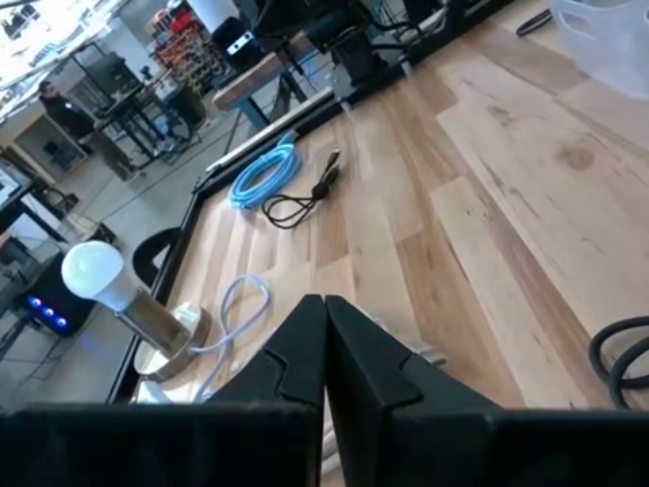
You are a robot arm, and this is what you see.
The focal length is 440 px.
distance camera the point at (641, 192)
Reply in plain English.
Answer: The point at (641, 192) has a depth from the camera of 29.7 cm.
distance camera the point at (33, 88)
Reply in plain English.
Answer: The point at (33, 88) has a depth from the camera of 460.8 cm.
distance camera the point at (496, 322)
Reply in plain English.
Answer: The point at (496, 322) has a depth from the camera of 28.5 cm.
